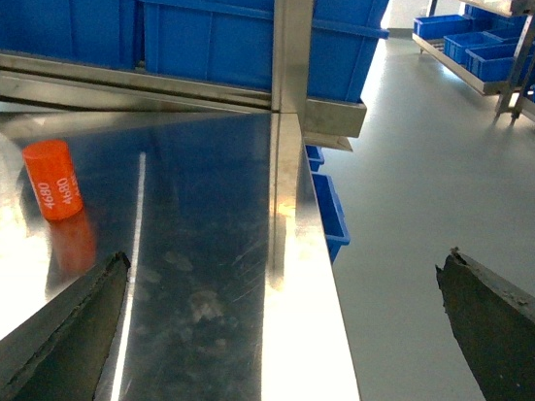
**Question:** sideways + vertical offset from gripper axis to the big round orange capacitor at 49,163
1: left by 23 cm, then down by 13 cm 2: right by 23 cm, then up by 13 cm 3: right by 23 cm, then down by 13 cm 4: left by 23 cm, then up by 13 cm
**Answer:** 1

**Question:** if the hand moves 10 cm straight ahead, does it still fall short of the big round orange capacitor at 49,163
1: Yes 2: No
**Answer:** 1

